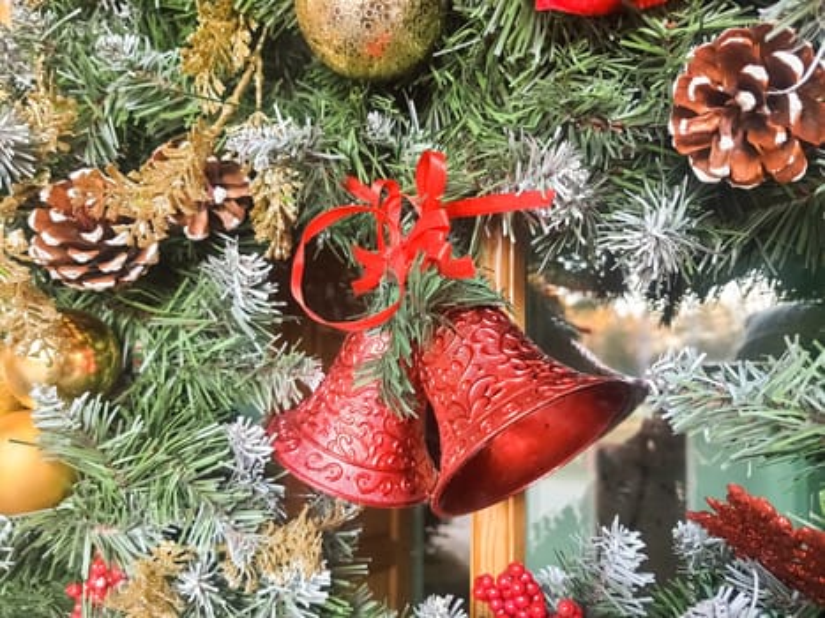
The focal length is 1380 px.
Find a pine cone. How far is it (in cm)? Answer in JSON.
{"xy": [83, 237], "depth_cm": 61.2}
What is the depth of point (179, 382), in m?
0.633
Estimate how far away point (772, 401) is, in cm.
52.6
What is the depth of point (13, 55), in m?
0.628
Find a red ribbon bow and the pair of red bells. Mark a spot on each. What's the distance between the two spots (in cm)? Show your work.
Red ribbon bow: pixel (410, 244), depth ≈ 57.8 cm
Pair of red bells: pixel (470, 414), depth ≈ 57.2 cm
Difference across the image ≈ 7.5 cm
Depth difference = 57.8 - 57.2 = 0.6 cm
Straight-line distance = sqrt(difference across the image^2 + depth difference^2) = sqrt(7.5^2 + 0.6^2) = 7.5 cm
